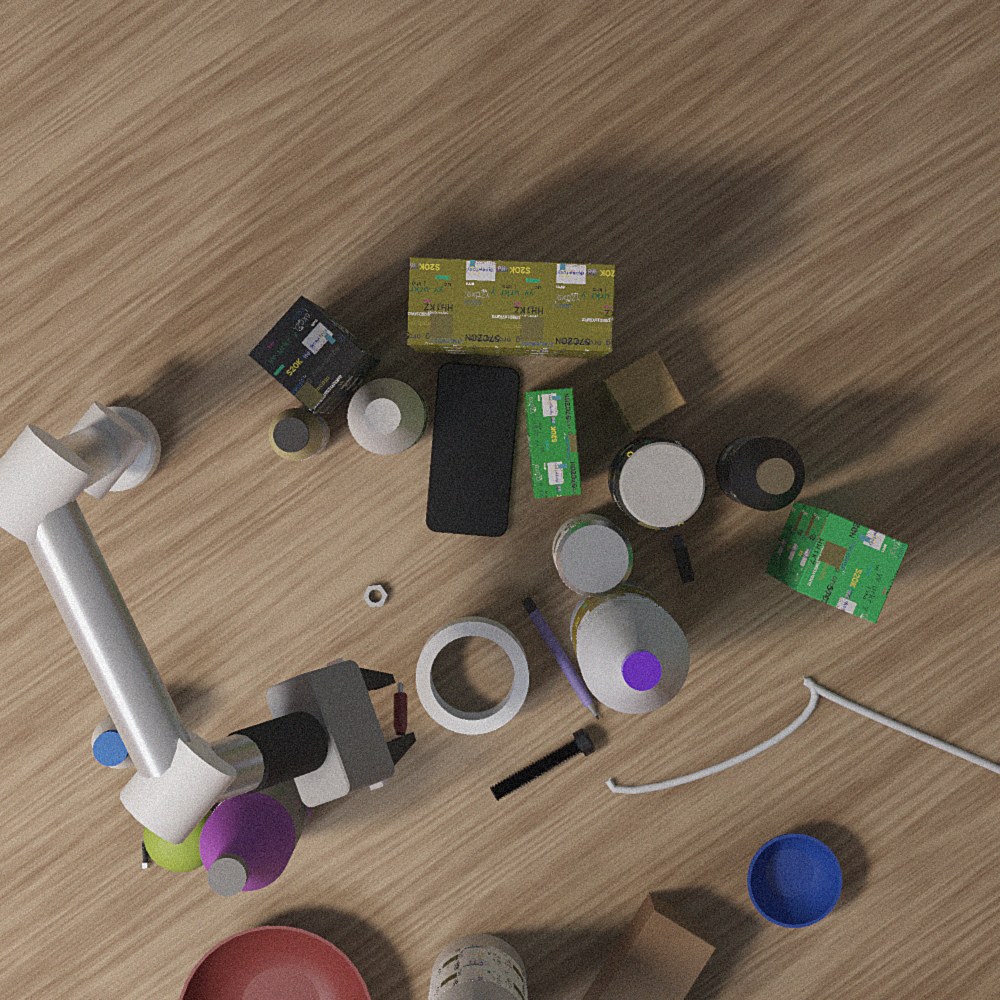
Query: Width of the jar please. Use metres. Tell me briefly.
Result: Maybe 0.09 m.
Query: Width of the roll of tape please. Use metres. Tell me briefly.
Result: Maybe 0.10 m.
